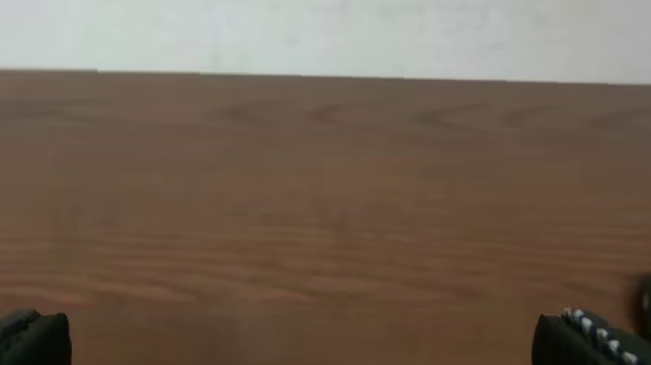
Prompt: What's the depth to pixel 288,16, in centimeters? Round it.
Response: It's about 57 cm away.

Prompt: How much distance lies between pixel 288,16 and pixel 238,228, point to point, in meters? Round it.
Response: Somewhere around 0.29 m.

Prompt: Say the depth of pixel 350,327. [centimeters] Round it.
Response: I'd say 31 cm.

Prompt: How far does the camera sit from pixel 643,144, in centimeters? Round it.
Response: It's roughly 53 cm from the lens.

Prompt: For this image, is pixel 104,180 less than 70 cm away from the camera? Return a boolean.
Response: true

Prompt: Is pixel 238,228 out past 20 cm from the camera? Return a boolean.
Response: true

